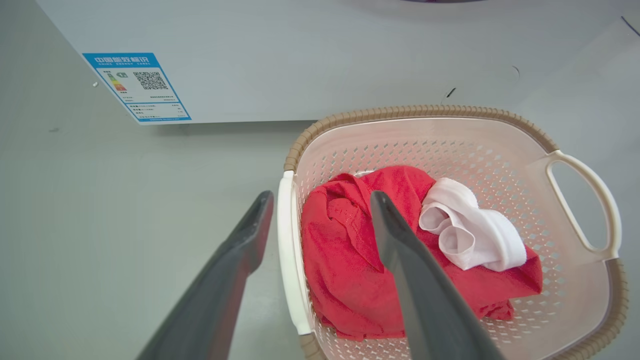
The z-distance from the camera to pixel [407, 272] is 7 centimeters.
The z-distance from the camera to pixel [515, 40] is 28 centimeters.
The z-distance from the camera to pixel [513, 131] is 26 centimeters.
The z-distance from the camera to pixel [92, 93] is 32 centimeters.
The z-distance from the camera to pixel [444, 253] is 23 centimeters.
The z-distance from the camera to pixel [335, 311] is 21 centimeters.
